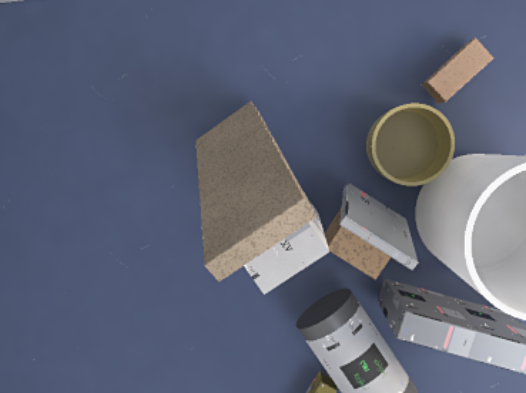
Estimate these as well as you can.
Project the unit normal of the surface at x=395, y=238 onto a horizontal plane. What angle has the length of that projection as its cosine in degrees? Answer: 13°
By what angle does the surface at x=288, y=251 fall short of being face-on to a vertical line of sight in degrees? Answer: 0°
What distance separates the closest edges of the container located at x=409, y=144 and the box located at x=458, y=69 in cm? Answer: 1.6 centimetres
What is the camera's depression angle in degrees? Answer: 83°
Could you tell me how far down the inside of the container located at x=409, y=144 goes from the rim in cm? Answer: 4.2 centimetres
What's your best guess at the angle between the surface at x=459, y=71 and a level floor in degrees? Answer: 0°
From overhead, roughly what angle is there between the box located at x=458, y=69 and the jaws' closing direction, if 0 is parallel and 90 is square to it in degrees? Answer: 46°
